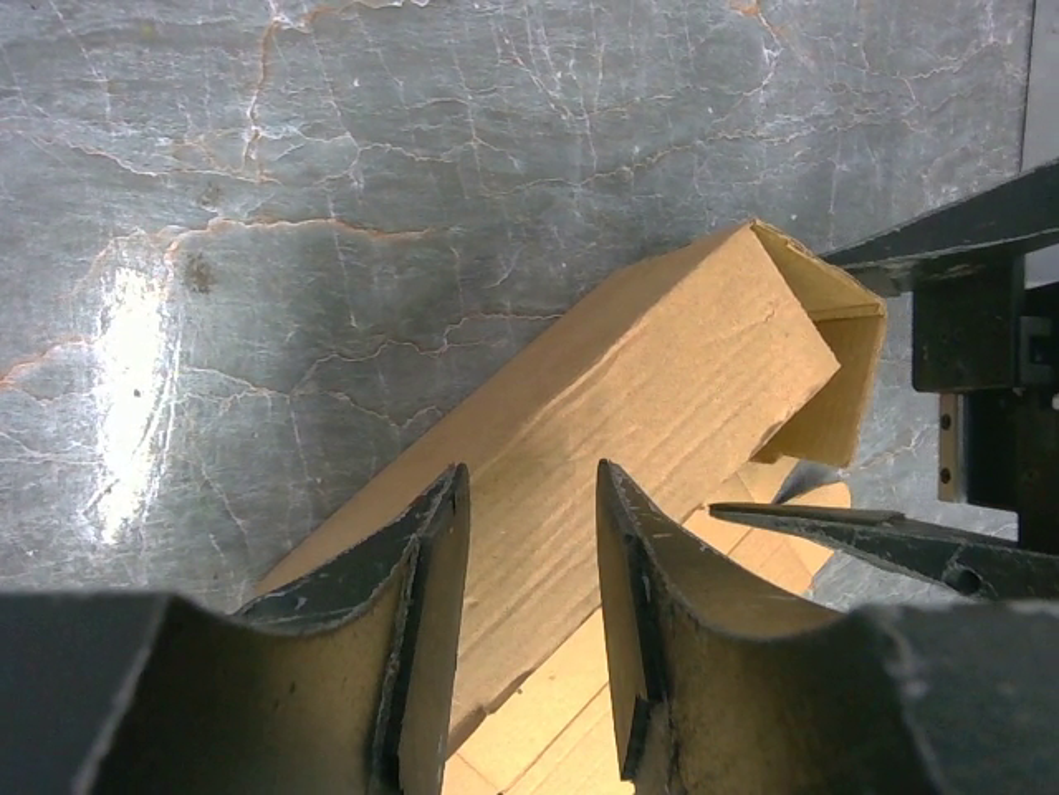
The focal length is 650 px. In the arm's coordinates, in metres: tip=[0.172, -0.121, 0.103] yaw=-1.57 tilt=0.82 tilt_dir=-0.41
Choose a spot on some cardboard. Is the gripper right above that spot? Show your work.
Cardboard: at (692, 360)
Where the gripper would land: (516, 475)
Offset right in the image: about 0.049 m
Offset up in the image: about 0.026 m
Image right, in the arm's axes = (cos(yaw), sin(yaw)) = (cos(-1.57), sin(-1.57)) = (0.001, -1.000)
Image up, in the arm's axes = (-sin(yaw), cos(yaw)) = (1.000, 0.001)
Move = offset right * image right + offset up * image up = 0.049 * (0.001, -1.000) + 0.026 * (1.000, 0.001) = (0.026, -0.049) m
New position = tip + move = (0.172, -0.121) + (0.026, -0.049) = (0.198, -0.170) m
Distance to move = sqrt(0.026^2 + (-0.049)^2) = 0.055 m
Lined up (within 0.02 m)? 0.055 >= 0.02, so no
